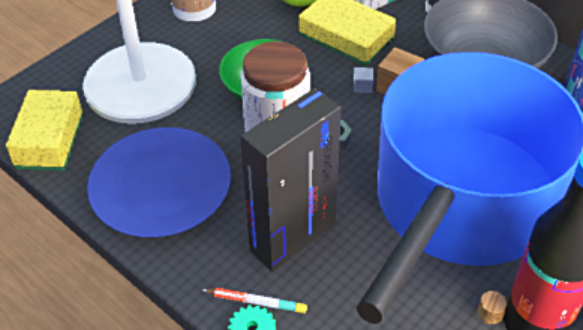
Length of the straight line joining the surface at [508, 45] and the surface at [471, 41], in mm? Just the number.
=> 48
What distance is the surface at [36, 71] from the camera at, in mm? Just the number.
=> 1021
Give me the range from the camera to the surface at [495, 66]. Give it in mm. Just the number.
=> 866
